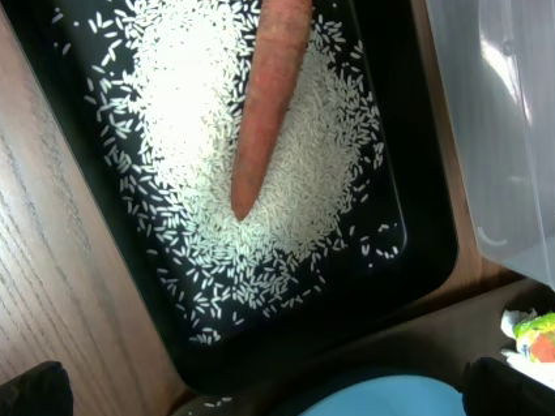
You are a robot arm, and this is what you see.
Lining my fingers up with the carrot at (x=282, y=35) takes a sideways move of 1.0 cm to the right.
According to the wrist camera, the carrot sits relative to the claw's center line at 6.8 cm up.
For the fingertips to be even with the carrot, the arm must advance 16.7 cm.
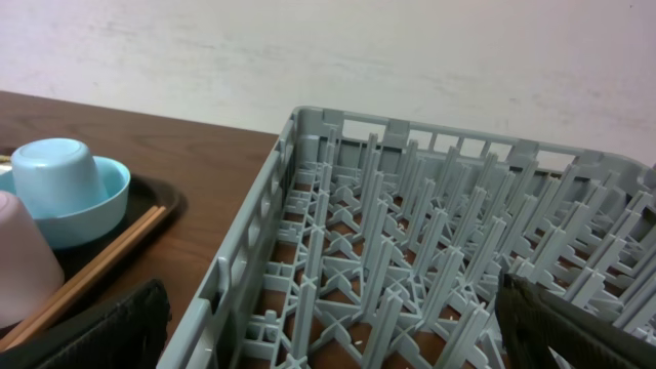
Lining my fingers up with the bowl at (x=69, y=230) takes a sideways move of 23.1 cm to the left.
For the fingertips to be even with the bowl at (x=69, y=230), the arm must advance 17.8 cm.
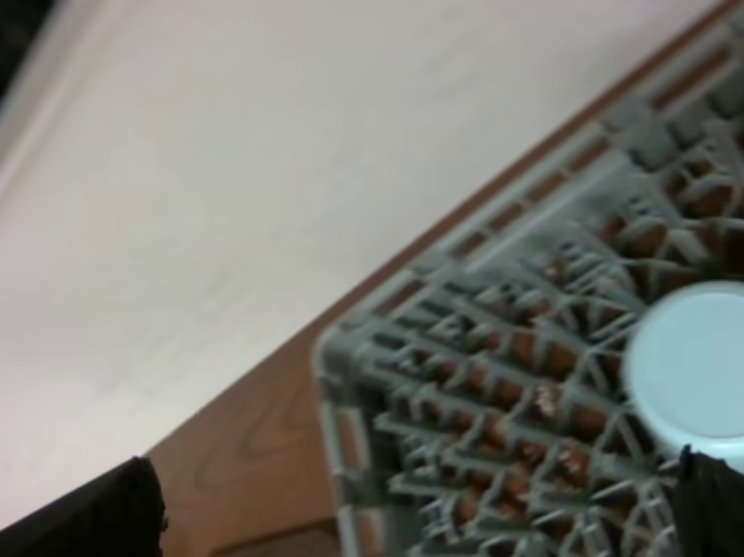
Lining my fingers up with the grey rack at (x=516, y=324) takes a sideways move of 9.4 cm to the right.
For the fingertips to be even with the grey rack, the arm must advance 36.3 cm.
